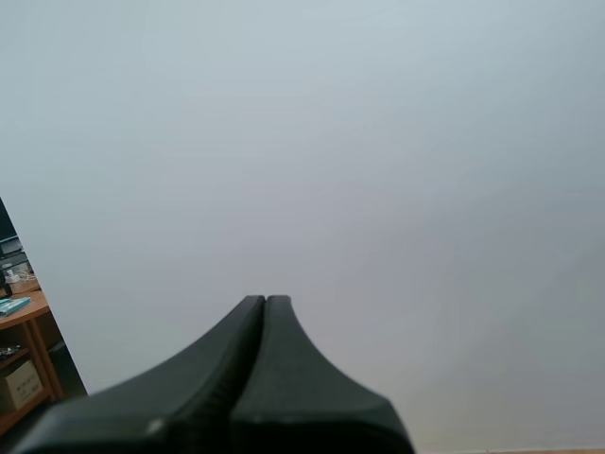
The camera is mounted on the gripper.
Query: What's the depth to the point at (96, 132) in inches? Digits only.
Result: 18.3
Query: Estimate how far from the lens the point at (240, 148) is. Report lengths in inches. Digits only.
Result: 17.7
Query: Find the real distance, not the image one, between the point at (504, 48) and the point at (174, 268). Report lengths in inches. Digits only.
Result: 18.8
Query: Say the depth of the point at (364, 325). Report lengths in inches. Digits only.
Result: 19.4
Query: Please tell me the depth of the point at (25, 390) as seen from the camera. Report lengths in inches. Digits only.
Result: 65.1
Query: Could you estimate how far the point at (504, 48) is from the camera in inches? Digits only.
Result: 15.2
Query: Estimate how far from the lens the point at (174, 268) is. Report lengths in inches. Digits only.
Result: 19.8
Query: The point at (301, 206) is how far from the camera in inches? Digits only.
Result: 18.1
